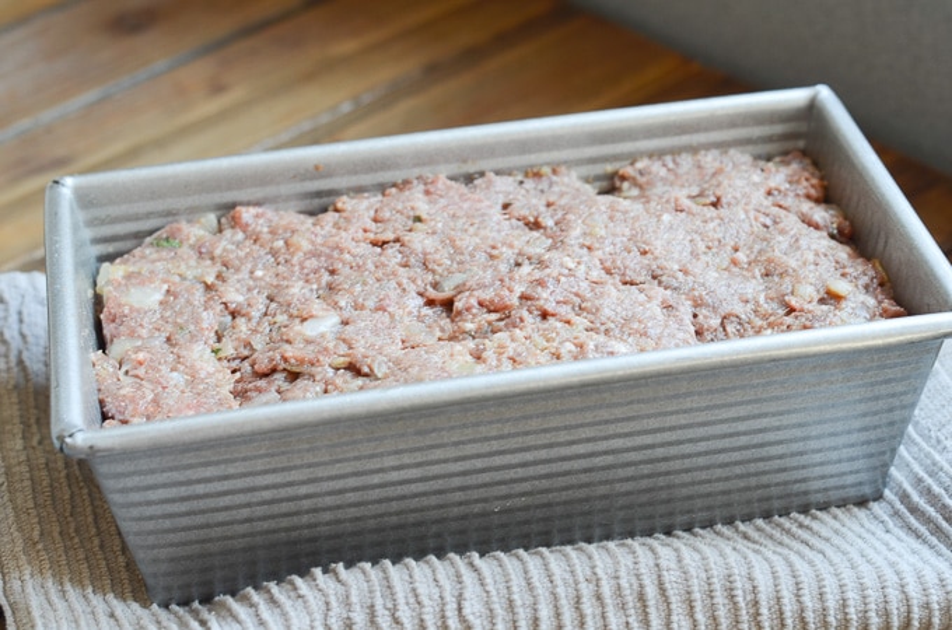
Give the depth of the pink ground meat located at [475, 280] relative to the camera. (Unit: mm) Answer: 533 mm
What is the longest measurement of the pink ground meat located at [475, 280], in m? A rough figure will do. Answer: 0.20 m
